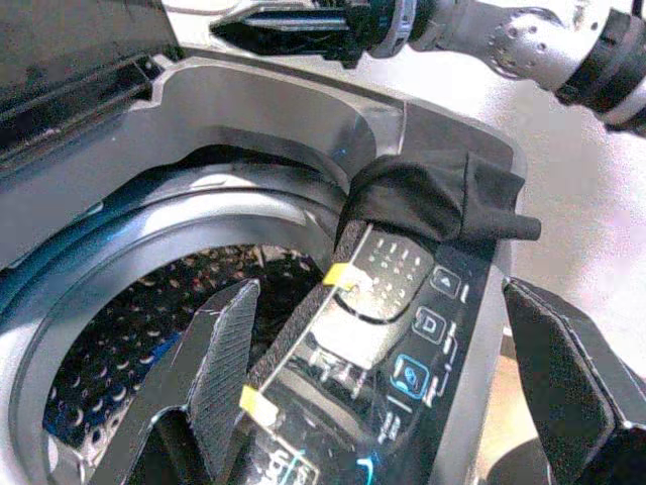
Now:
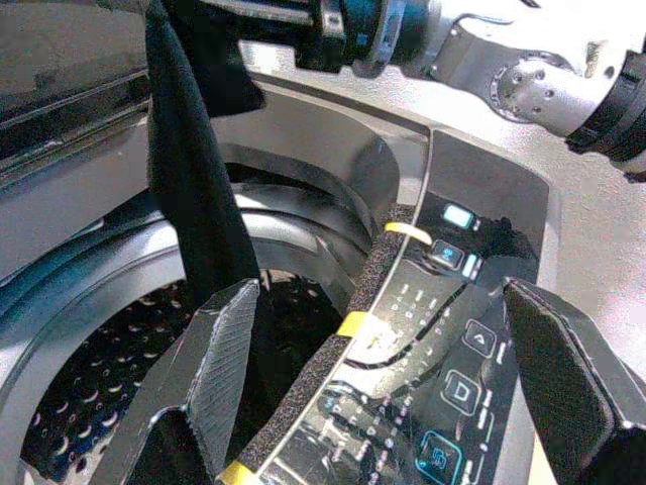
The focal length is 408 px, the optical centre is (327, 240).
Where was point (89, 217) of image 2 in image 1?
[89, 201]
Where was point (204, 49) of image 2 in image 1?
moved
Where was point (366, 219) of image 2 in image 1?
[348, 190]
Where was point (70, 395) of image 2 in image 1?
[81, 372]
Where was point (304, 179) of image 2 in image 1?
[291, 157]
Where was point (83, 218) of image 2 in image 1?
[83, 202]
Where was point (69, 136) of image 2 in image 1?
[65, 124]
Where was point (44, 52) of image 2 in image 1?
[36, 44]
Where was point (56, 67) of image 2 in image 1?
[47, 58]
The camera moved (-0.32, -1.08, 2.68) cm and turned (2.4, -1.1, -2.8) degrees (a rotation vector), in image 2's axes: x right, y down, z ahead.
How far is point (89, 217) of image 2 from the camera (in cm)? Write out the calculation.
In image 1: (89, 201)
Lens distortion: small
Corrected for the turn = (89, 201) rotated by (-2.4, 1.1, 2.8) degrees = (102, 207)
Parallax in x = 102 - 89 = 13 px
Pixels from centre = 102 - 327 = -225 px
Depth = (focal length * move right - pixels from centre * move ahead) / parallax = (408 * (-0.32) - (-225) * 2.68) / 13 = (-130.56 - (-603)) / 13 = 472.44 / 13 = 36.3 cm
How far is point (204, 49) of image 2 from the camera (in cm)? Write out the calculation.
In image 1: it moved, so can't triangulate
Depth ~ 20.3 cm
